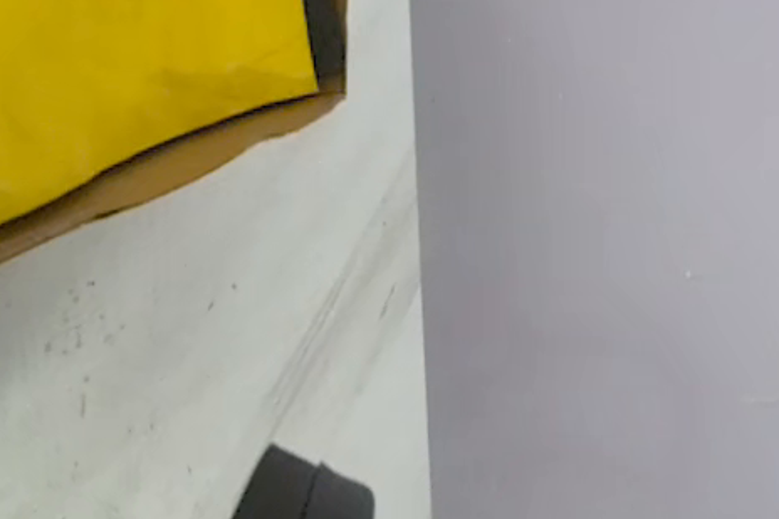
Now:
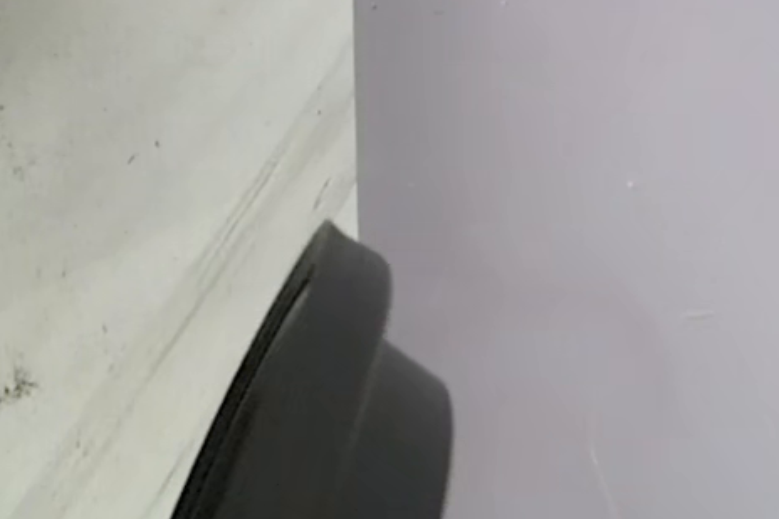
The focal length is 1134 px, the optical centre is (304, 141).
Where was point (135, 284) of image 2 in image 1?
[216, 423]
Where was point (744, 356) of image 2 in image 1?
out of view
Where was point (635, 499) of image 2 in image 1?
out of view
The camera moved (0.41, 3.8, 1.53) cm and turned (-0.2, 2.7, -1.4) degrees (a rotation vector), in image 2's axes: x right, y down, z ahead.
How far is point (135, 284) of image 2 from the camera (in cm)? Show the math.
Same point in image 1: (216, 423)
Lens distortion: small, but non-square pixels can throw off triangulation
Estimated depth ~ 31.2 cm
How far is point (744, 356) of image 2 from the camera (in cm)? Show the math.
Same point in image 1: out of view, so can't triangulate
Estimated depth ~ 46.5 cm
